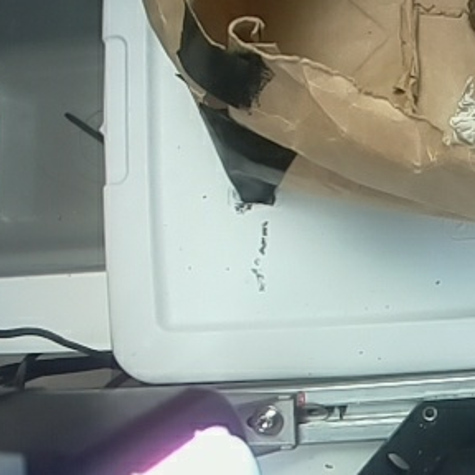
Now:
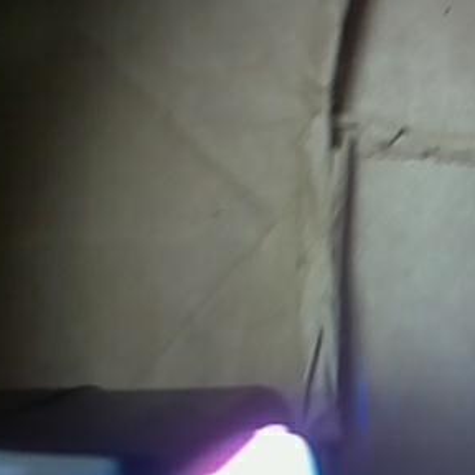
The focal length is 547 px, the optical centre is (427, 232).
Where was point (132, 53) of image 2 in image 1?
out of view
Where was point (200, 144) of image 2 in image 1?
[363, 9]
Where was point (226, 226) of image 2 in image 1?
[373, 36]
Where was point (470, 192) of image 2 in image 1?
[455, 25]
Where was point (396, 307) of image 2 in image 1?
[432, 61]
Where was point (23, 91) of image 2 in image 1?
out of view
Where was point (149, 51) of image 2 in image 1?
out of view
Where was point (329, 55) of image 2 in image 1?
out of view
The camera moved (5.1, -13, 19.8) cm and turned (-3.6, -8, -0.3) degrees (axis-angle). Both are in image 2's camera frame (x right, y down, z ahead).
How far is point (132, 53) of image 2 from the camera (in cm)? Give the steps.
Match in image 1: out of view, so can't triangulate
Estimated depth ≈ 10.8 cm
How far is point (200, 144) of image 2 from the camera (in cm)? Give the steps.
Match in image 1: (363, 9)
Lens distortion: small
Without the rotation = (363, 9) rotated by (3.6, 8, 0.3) degrees = (440, -31)
Disparity in x = 440 - 200 = 240 px
Pixels from centre = 440 - 427 = 13 px
Depth = (focal length · move right - pixels from centre · move ahead) / disparity = (547 · 5.1 - 13 · 19.8) / 240 = (2789.7 - 257.4) / 240 = 2532.3 / 240 = 10.6 cm
